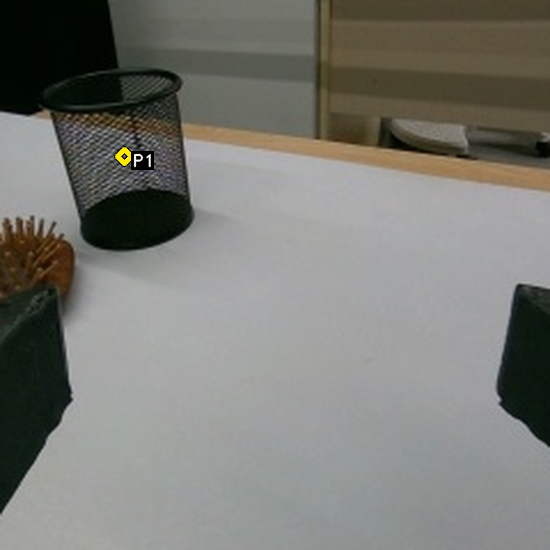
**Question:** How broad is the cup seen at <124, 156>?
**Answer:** 75 mm

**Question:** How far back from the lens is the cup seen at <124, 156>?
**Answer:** 300 mm

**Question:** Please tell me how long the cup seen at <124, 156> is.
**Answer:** 126 mm

